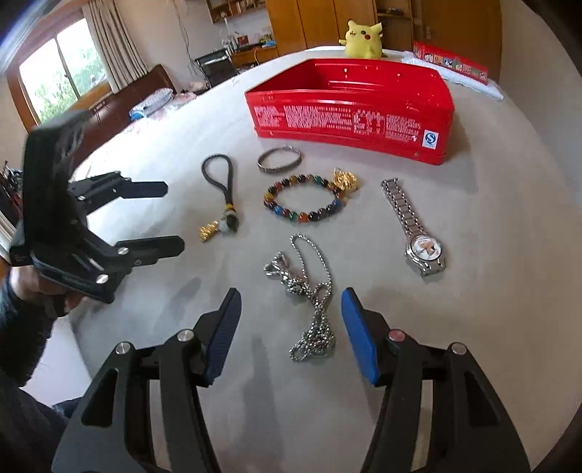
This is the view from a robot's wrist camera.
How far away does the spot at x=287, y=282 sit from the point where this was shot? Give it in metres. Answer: ~0.150 metres.
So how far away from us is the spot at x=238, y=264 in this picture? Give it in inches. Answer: ~6.6 inches.
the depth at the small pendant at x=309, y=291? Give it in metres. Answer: ~0.143 metres.
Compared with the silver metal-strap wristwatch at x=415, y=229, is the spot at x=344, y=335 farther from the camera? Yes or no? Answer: No.
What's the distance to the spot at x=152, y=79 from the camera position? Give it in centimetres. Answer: ~170.0 centimetres.
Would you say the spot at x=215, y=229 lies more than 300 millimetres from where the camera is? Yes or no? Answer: No.
